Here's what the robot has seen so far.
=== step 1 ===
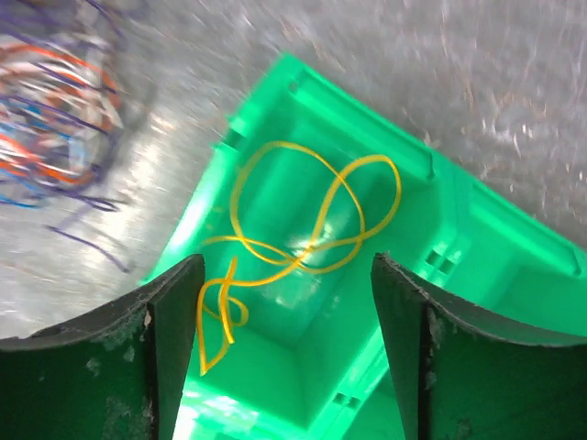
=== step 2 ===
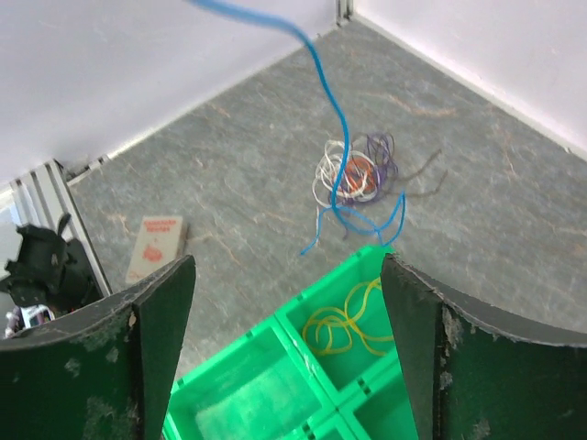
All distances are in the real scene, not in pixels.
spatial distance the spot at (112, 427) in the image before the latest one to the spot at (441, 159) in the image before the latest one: 20.1 centimeters
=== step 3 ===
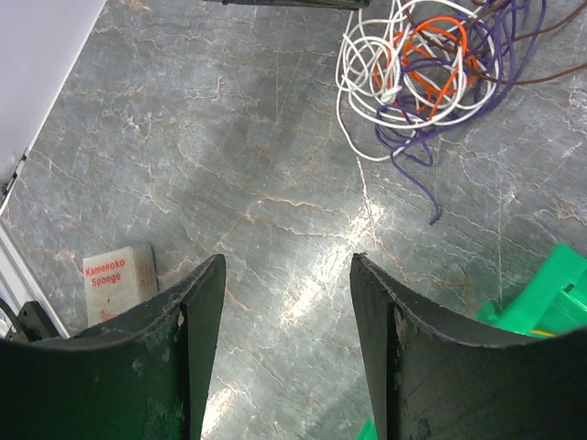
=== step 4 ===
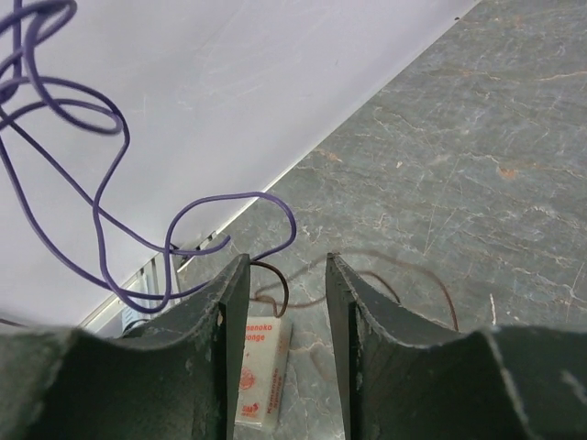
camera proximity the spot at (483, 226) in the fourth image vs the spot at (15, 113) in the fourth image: the spot at (483, 226) in the fourth image
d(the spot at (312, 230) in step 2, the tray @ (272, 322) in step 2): 18.2 centimeters
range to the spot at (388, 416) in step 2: 41.2 centimeters
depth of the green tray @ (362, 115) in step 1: 19.9 centimeters
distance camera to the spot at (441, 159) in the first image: 21.0 centimeters
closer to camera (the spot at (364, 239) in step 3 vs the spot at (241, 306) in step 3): the spot at (364, 239) in step 3
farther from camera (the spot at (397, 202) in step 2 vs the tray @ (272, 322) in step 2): the spot at (397, 202) in step 2
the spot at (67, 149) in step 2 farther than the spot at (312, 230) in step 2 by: 16.2 centimeters
